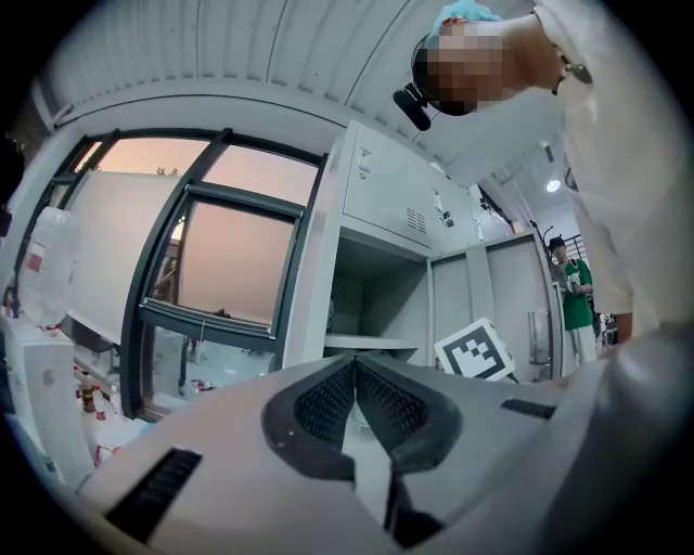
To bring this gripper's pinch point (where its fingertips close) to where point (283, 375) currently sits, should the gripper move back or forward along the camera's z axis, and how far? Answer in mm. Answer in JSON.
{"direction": "back", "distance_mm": 36}

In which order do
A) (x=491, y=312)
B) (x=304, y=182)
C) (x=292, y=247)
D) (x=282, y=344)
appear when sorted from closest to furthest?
1. (x=491, y=312)
2. (x=282, y=344)
3. (x=292, y=247)
4. (x=304, y=182)

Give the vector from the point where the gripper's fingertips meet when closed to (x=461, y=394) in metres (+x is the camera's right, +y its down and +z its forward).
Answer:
(0.038, -0.005, -0.059)

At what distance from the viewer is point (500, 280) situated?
0.25 meters

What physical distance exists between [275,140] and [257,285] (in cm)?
126.6

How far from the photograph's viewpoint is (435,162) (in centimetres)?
140.6

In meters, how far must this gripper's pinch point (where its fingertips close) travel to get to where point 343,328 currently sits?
0.59

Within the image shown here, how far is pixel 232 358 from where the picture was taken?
77.7cm

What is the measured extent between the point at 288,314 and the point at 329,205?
69.0cm

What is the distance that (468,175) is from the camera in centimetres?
126.1

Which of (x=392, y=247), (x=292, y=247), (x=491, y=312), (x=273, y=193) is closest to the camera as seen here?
(x=491, y=312)

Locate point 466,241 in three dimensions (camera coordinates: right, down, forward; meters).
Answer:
(0.428, -0.128, 0.514)

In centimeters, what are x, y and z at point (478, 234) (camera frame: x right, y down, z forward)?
(55.5, -17.8, 58.3)

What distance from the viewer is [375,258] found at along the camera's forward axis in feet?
1.48

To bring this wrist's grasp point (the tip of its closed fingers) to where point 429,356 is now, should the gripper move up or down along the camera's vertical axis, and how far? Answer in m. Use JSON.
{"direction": "down", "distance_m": 0.128}

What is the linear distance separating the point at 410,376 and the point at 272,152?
5.699 ft

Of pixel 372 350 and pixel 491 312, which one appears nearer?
pixel 491 312

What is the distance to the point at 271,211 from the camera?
3.382 ft

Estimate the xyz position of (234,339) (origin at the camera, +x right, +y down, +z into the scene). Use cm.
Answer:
(-59.5, 33.3, 72.5)

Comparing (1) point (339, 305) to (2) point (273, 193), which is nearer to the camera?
(1) point (339, 305)

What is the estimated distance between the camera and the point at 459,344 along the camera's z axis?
150 millimetres

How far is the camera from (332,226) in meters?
0.31

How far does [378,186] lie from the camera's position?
1.283ft

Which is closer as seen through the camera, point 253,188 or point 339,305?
point 339,305

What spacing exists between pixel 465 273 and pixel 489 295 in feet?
0.23

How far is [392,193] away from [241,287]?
39.36 inches

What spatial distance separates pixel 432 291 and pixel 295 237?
87.5 centimetres
